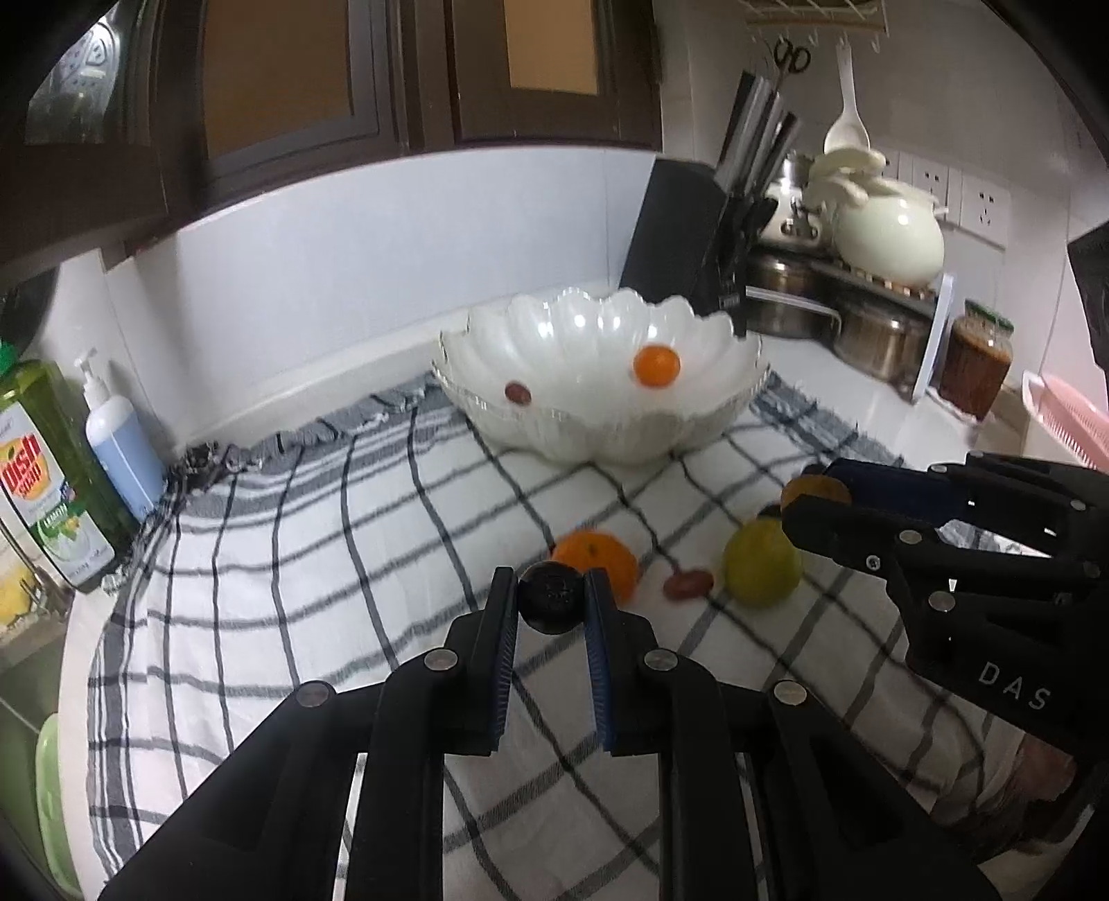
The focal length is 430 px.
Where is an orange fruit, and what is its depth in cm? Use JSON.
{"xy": [587, 552], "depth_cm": 21.0}
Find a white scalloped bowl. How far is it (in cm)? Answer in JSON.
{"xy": [572, 348], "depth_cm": 45.0}
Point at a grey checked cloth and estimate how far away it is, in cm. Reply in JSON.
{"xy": [329, 552], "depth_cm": 26.3}
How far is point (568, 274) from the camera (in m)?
0.51
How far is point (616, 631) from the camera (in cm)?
9.0
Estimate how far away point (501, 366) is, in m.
0.41
